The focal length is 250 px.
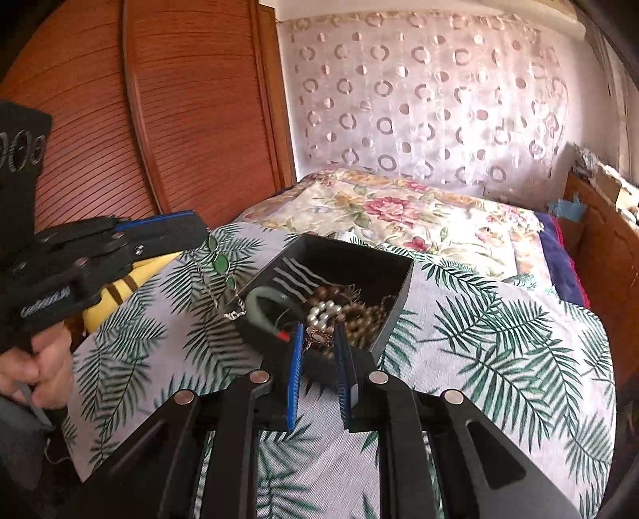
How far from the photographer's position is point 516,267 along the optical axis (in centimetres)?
65.5

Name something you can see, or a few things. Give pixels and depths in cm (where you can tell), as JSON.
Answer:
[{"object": "green bangle", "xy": [268, 308]}, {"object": "bed", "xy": [499, 319], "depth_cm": 21.1}, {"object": "wooden wardrobe", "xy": [180, 112], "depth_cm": 69.4}, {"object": "open black box", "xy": [398, 293]}]

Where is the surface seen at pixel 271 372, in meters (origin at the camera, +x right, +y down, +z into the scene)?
(-0.017, 0.037, 0.082)

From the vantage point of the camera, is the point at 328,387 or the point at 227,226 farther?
the point at 227,226

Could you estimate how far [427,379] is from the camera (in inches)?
7.18

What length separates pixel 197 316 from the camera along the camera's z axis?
0.893 feet

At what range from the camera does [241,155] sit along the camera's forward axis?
41.56 inches

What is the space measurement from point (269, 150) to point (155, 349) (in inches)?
48.73

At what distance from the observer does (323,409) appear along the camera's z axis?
17.6 centimetres

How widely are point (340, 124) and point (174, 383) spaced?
2.165 meters

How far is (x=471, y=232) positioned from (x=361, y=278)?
0.847m

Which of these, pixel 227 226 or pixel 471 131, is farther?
pixel 471 131

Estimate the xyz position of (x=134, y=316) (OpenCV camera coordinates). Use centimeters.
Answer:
(-27.0, 6.9, 28.2)

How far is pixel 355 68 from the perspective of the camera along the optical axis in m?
1.459

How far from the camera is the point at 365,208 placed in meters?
1.065

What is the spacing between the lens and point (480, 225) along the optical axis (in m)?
0.891

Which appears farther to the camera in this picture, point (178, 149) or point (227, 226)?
point (178, 149)

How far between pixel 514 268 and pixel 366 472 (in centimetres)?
84.8
